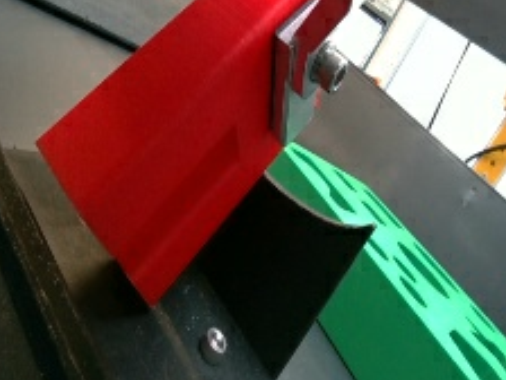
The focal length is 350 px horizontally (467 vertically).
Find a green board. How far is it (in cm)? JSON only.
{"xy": [441, 376], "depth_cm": 18.7}
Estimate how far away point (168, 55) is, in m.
0.106
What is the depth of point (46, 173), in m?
0.152
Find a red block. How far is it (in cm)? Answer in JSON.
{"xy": [156, 154], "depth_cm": 9.9}
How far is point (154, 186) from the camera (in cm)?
10.4
